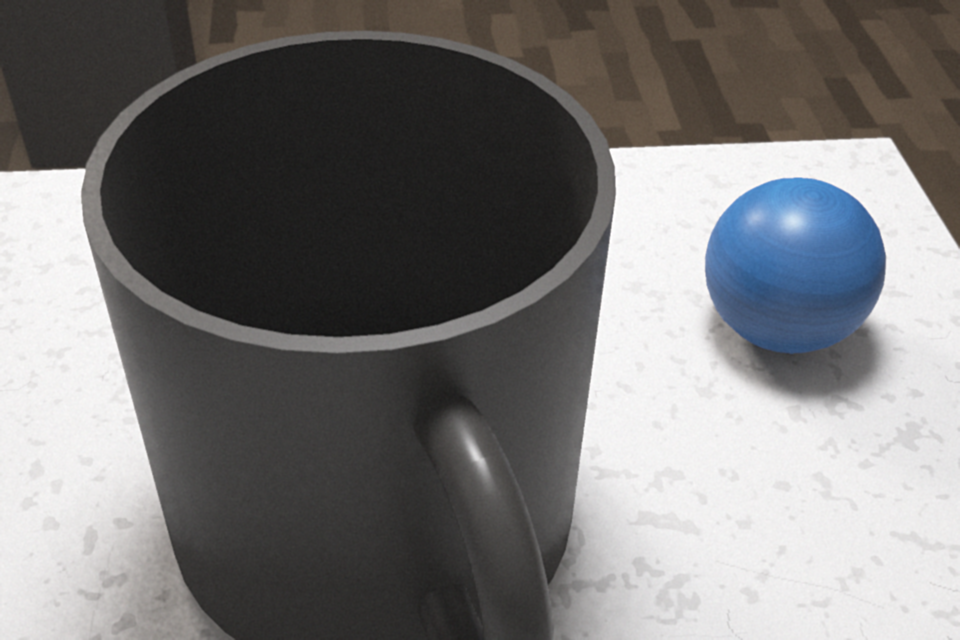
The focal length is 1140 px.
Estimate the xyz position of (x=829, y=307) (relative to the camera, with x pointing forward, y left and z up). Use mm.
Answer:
(260, -80, 3)

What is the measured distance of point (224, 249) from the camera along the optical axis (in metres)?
0.237

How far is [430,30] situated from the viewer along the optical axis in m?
2.089

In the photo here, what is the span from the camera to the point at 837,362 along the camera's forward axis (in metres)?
0.285

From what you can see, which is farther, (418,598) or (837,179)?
(837,179)

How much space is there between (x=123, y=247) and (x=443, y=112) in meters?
0.068

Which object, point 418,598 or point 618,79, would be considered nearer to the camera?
point 418,598

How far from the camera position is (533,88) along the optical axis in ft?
0.690

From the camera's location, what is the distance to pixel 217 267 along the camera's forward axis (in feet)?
0.781

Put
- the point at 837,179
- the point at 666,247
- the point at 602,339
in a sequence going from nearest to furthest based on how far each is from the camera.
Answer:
the point at 602,339 < the point at 666,247 < the point at 837,179

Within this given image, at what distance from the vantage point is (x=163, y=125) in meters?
0.207

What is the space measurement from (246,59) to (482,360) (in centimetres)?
8.5

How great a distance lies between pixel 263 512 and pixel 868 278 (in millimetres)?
151

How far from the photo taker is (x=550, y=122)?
210 millimetres

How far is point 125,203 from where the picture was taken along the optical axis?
0.654 ft

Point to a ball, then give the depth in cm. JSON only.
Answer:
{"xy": [795, 265], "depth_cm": 25.8}

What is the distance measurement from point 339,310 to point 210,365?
0.102 meters

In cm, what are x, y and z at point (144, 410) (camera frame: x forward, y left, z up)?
(19.2, 5.7, -1.5)
